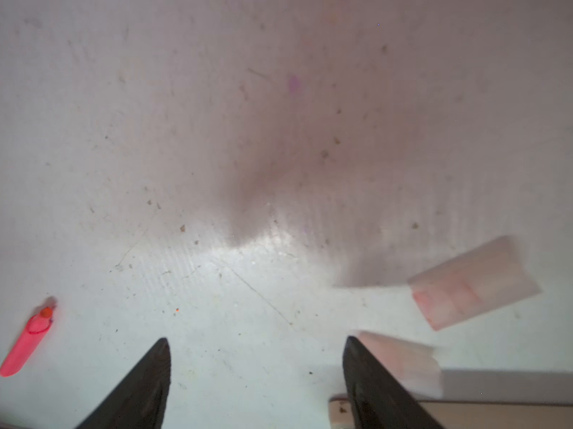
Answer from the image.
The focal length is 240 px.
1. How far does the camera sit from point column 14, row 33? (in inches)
Around 3.3 inches
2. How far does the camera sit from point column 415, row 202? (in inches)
Around 3.9 inches
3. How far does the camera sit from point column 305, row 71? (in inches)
Around 3.3 inches
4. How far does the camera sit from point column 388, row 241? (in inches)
Around 4.2 inches
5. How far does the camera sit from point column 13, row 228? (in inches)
Around 5.1 inches
